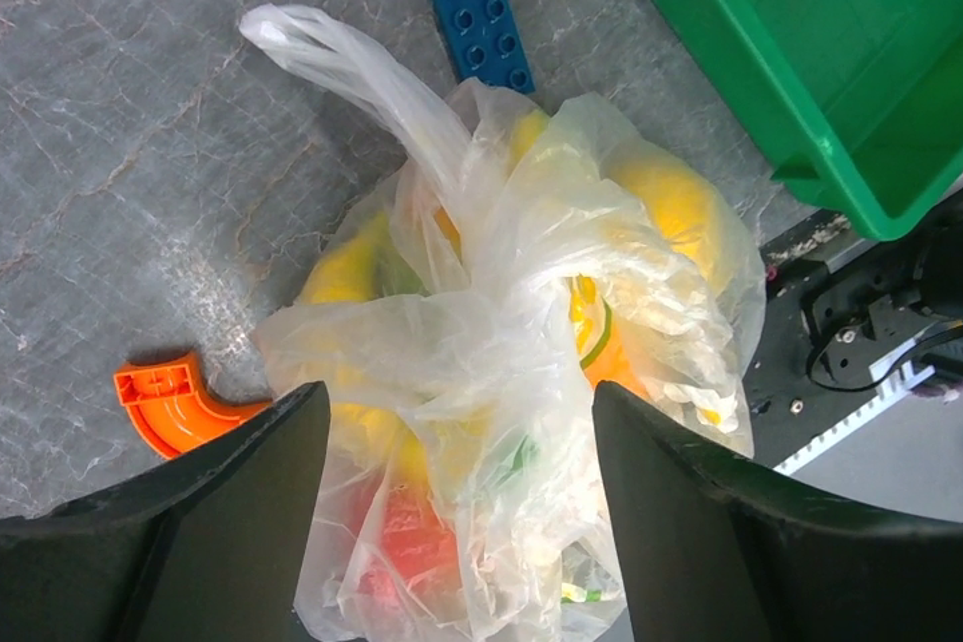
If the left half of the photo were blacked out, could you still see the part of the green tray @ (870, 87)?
Yes
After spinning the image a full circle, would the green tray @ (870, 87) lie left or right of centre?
Right
